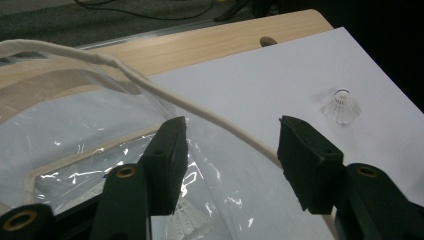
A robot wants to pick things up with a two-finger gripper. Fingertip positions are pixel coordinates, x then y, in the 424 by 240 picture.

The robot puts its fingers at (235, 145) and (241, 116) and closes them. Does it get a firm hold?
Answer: No

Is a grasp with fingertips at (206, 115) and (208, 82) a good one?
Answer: No

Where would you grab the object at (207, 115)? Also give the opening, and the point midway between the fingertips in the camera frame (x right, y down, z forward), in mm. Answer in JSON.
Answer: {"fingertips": [[211, 136], [220, 107]], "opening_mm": 57, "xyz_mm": [7, 2, 364]}

